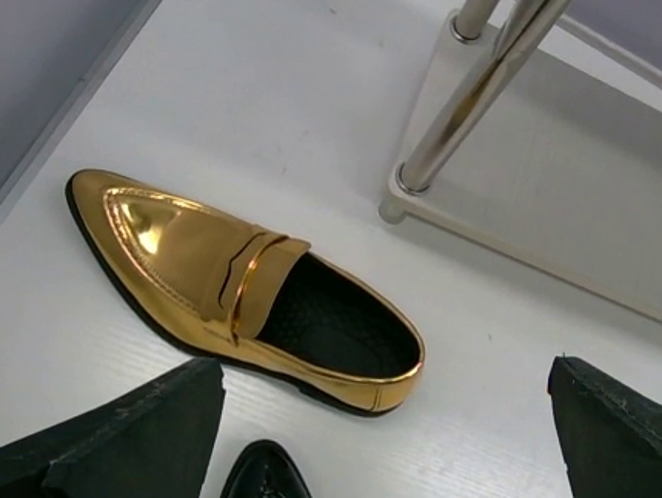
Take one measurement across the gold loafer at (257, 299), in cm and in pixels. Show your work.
Physical size: about 25.9 cm
Edges: (83, 235), (422, 361)
Size in the image = sqrt((422 - 83)^2 + (361 - 235)^2) = 362 px
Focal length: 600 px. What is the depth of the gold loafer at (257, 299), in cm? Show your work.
Distance = focal length * physical size / size in the image = 600 * 25.9 / 362 = 42.9 cm
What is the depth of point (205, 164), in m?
0.50
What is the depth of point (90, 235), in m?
0.43
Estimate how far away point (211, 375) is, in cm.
14.2
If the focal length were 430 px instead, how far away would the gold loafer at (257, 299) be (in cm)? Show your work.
Distance = focal length * physical size / size in the image = 430 * 25.9 / 362 = 30.8 cm
